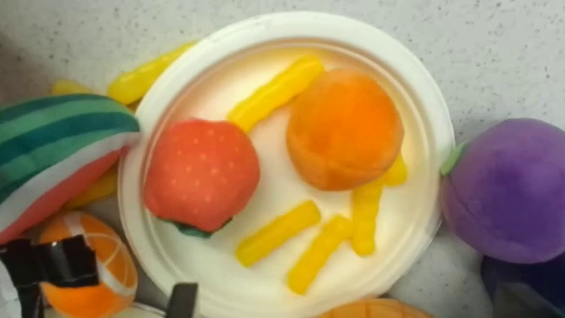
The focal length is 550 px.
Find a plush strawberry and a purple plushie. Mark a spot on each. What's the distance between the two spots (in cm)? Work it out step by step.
Plush strawberry: pixel (202, 173), depth: about 24.2 cm
Purple plushie: pixel (520, 190), depth: about 24.4 cm
Difference across the image: about 14.2 cm
Depth difference = 24.4 - 24.2 = 0.2 cm
Straight-line distance = sqrt(difference across the image^2 + depth difference^2) = sqrt(14.2^2 + 0.2^2) = 14.2 cm
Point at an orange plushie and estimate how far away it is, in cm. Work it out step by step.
Pixel: (346, 129)
Edges: (293, 165), (390, 98)
Apparent size = sqrt((390 - 293)^2 + (165 - 98)^2) = 118 px
Actual size: about 5.3 cm
Depth = focal length * actual size / apparent size = 550 * 5.3 / 118 = 24.7 cm
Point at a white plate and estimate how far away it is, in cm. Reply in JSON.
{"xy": [273, 189], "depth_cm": 29.7}
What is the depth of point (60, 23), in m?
0.251
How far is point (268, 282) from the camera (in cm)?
32.1
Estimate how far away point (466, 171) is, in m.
0.259
